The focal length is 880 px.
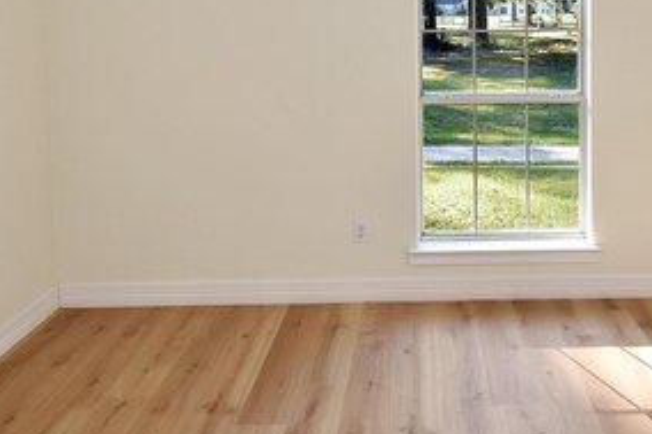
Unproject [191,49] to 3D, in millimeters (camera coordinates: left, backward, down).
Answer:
(650, -4348, -823)

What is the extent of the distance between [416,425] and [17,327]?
2.00 meters

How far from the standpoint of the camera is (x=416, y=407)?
3.29 m

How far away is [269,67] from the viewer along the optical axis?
4336 mm

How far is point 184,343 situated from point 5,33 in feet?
5.16

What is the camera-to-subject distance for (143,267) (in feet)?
15.0

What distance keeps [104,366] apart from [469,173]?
6.41 ft

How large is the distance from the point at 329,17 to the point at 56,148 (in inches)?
58.6

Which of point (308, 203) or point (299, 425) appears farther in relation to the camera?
point (308, 203)

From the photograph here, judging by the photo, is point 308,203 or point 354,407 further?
point 308,203

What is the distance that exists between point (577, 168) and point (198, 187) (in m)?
1.91

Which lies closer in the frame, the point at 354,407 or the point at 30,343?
the point at 354,407

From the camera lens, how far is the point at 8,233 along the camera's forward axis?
4.10 m

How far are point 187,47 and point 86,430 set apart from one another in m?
1.91

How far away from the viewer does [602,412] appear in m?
3.17

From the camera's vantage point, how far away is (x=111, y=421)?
332cm

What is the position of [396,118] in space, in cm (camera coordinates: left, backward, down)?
(-35, -434, -49)

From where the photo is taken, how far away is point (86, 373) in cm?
378

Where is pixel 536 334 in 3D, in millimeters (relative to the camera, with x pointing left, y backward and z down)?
(-949, -3975, 524)

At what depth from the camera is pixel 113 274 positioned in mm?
4594

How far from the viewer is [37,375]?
12.4ft
